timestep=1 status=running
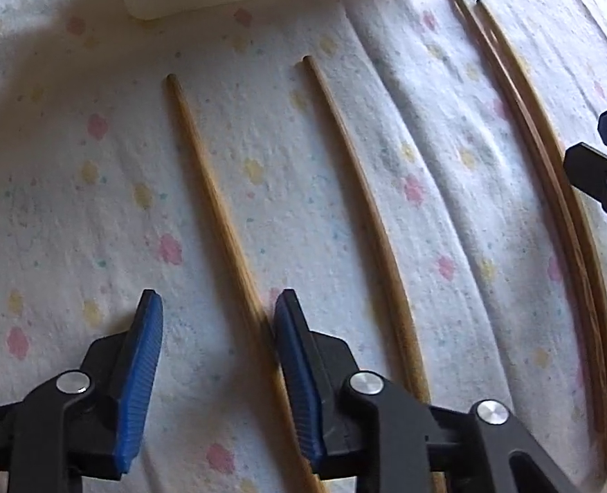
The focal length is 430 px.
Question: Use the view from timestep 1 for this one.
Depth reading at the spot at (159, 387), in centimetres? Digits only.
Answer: 12.1

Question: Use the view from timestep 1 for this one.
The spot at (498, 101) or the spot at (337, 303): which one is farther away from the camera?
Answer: spot at (498, 101)

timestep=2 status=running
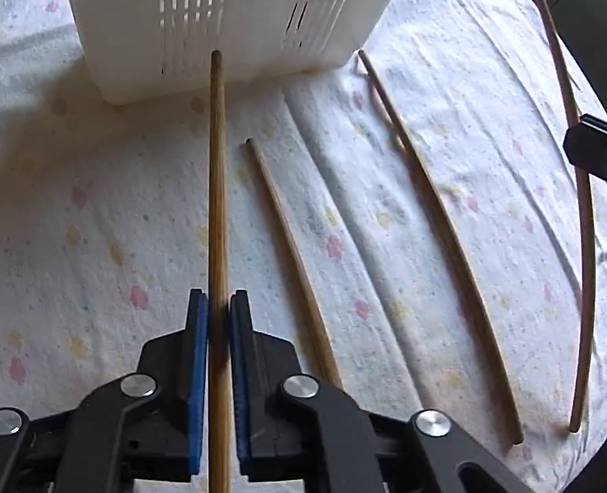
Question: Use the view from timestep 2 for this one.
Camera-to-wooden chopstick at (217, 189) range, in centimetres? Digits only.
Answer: 12.8

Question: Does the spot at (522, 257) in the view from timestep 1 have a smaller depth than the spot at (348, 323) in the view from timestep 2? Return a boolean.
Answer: True

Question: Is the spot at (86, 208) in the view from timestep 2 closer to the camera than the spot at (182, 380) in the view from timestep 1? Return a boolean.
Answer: False

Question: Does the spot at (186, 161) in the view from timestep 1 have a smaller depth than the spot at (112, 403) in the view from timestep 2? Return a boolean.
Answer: False

